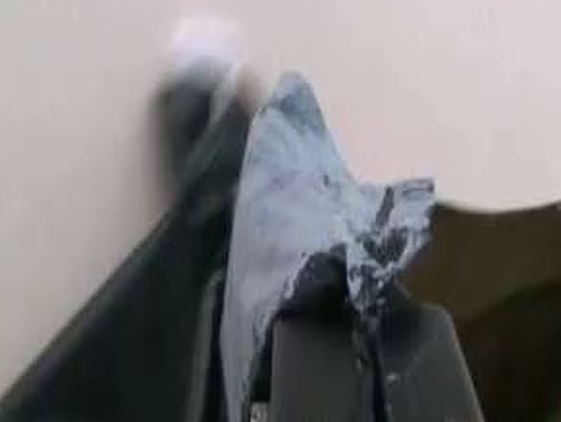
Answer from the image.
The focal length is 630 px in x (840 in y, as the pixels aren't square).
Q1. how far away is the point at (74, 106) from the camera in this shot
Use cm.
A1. Along the camera's viewing axis, the point at (74, 106) is 40.8 centimetres out.

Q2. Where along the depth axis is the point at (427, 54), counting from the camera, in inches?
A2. The depth of the point at (427, 54) is 22.4 inches.

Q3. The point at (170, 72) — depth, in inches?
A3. The range from the camera to the point at (170, 72) is 17.3 inches.

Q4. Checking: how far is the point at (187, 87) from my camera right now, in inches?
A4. Looking through the camera, the point at (187, 87) is about 17.4 inches away.

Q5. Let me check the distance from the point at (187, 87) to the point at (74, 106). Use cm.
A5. The Euclidean distance from the point at (187, 87) to the point at (74, 106) measures 7.8 centimetres.

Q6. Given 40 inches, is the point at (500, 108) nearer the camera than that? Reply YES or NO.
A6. YES

